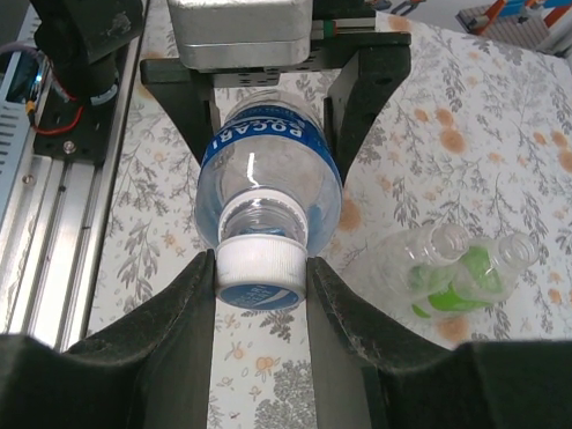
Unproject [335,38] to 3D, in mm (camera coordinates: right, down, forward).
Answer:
(20, -72, 185)

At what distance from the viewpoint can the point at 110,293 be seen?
41.9 centimetres

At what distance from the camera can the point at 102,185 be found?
46.1 cm

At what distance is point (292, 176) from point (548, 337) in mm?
515

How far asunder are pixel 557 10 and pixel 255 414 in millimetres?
833

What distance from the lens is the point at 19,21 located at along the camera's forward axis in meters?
0.512

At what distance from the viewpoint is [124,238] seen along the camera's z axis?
0.443 metres

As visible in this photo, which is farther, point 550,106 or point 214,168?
point 550,106

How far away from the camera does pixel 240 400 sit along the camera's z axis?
1.357 feet

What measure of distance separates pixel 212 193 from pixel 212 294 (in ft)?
0.158

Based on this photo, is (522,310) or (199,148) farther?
(522,310)

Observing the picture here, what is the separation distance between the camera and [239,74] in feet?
0.730

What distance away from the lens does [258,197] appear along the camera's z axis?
152 mm

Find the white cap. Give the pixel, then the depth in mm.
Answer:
(262, 256), 135 mm

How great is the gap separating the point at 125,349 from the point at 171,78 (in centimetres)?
13.8

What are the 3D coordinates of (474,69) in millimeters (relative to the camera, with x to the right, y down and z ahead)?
(297, -228, 723)

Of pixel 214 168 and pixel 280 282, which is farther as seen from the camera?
pixel 214 168

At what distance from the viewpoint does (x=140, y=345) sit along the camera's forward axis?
2.99 inches
